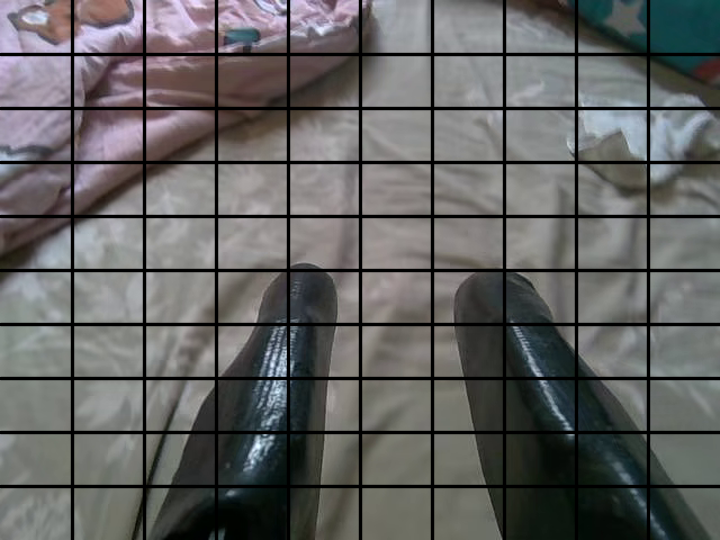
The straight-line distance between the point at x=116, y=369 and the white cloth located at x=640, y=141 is 24.4 inches.
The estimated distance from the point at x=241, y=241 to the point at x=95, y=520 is 10.1 inches.
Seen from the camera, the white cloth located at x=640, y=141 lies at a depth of 21.6 inches.
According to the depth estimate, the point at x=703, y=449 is 13.6 inches from the camera.
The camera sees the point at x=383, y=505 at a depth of 12.4 inches.
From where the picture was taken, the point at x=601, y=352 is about 15.5 inches away.
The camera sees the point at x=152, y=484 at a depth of 12.5 inches.
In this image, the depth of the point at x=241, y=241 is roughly 18.0 inches.
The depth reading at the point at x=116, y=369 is 14.5 inches.
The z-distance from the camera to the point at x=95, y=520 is 11.9 inches.
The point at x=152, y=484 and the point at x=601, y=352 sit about 14.7 inches from each other.
